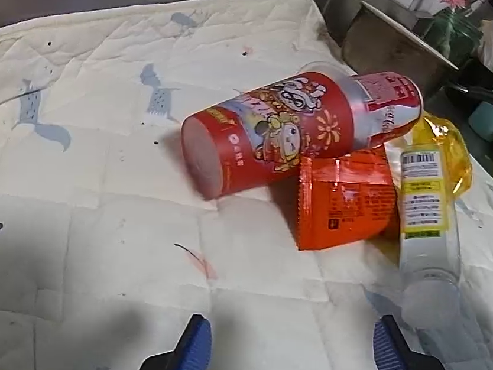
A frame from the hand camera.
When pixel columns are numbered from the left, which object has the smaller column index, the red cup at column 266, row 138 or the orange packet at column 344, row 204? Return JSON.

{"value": "the red cup"}

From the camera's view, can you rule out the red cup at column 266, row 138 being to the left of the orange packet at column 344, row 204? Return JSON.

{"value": "no"}

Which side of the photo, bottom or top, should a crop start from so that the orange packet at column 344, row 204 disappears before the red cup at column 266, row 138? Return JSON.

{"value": "bottom"}

